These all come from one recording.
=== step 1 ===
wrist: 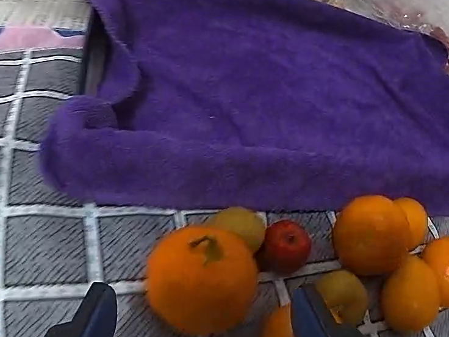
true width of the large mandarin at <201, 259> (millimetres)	42
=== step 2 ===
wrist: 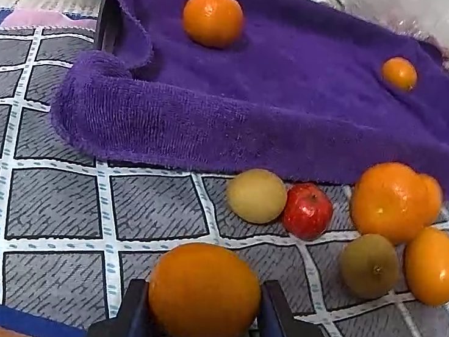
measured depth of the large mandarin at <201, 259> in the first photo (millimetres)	129
